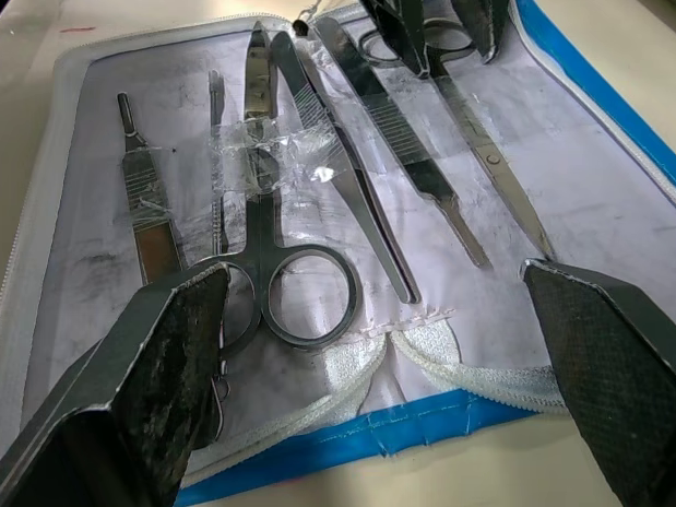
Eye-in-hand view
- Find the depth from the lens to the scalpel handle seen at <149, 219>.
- 11.9 centimetres
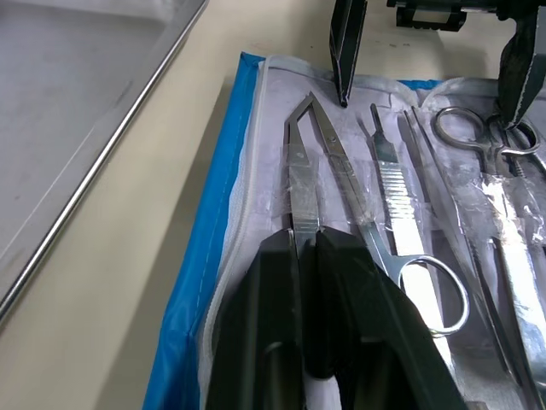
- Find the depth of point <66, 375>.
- 10.5 centimetres
